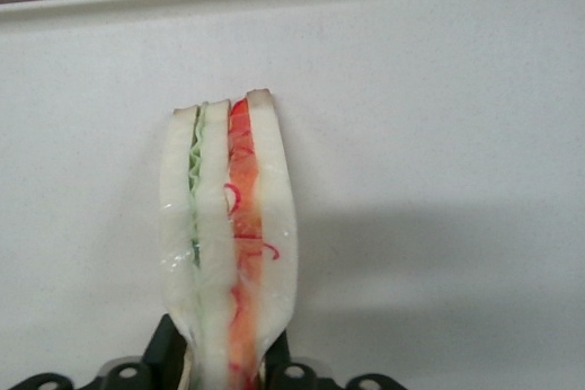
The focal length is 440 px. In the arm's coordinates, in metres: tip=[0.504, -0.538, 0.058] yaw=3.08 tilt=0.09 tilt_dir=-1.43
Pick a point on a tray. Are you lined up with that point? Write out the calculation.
Tray: pixel (443, 90)
Going straight down, the gripper lands at: (225, 337)
Offset right in the picture ≈ 0.099 m
Offset up in the picture ≈ 0.098 m
Picture right, in the arm's axes = (cos(yaw), sin(yaw)) = (cos(3.08), sin(3.08)) = (-0.998, 0.062)
Picture up, in the arm's axes = (-sin(yaw), cos(yaw)) = (-0.062, -0.998)
Move = offset right · picture right + offset up · picture up = 0.099 · (-0.998, 0.062) + 0.098 · (-0.062, -0.998) = (-0.105, -0.092) m
Goal = tip + move = (0.504, -0.538) + (-0.105, -0.092) = (0.399, -0.630) m
Distance to move = √((-0.105)² + (-0.092)²) = 0.140 m
Lined up (within 0.02 m)? 0.140 ≥ 0.02, so no
